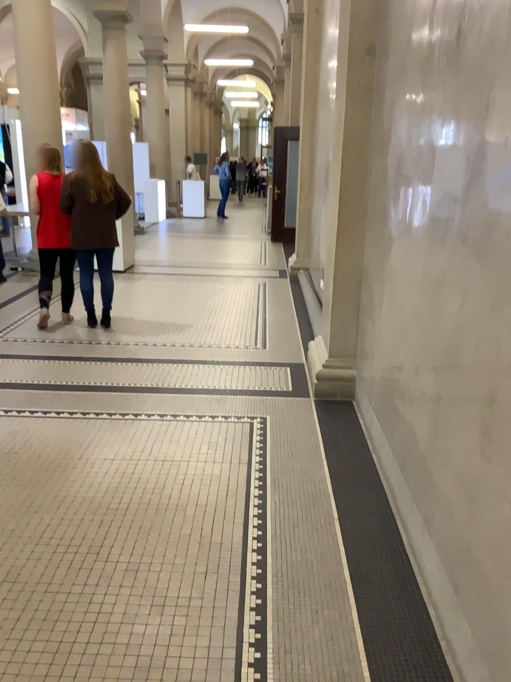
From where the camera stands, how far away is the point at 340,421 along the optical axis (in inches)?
139

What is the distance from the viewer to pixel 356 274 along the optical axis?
3680 millimetres

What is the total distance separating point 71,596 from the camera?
6.65 ft

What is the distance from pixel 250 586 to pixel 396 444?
966 millimetres

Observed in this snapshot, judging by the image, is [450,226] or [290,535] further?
[290,535]

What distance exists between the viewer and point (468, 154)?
1.85 m

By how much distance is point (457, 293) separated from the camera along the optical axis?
6.22 ft

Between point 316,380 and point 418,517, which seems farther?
point 316,380

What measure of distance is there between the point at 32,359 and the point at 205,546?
264cm

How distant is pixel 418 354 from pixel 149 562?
1.36 meters

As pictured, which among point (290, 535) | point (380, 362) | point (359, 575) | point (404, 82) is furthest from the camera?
point (380, 362)

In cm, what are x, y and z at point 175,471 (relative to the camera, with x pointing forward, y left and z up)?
(286, 41, -67)

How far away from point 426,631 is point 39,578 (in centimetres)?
140

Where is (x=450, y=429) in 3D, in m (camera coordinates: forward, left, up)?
(1.93, -0.66, -0.31)

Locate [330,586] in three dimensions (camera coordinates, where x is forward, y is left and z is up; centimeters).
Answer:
(213, -28, -93)

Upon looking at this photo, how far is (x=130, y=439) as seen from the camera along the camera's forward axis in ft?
10.4

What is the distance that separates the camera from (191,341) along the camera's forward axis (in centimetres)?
487

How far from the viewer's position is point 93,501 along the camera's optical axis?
2.59 m

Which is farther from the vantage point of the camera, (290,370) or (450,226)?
(290,370)

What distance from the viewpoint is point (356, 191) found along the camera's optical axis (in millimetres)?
3596

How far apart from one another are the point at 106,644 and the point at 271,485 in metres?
1.13

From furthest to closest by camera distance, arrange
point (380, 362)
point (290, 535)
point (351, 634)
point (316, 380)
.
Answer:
1. point (316, 380)
2. point (380, 362)
3. point (290, 535)
4. point (351, 634)

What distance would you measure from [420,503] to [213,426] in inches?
57.7
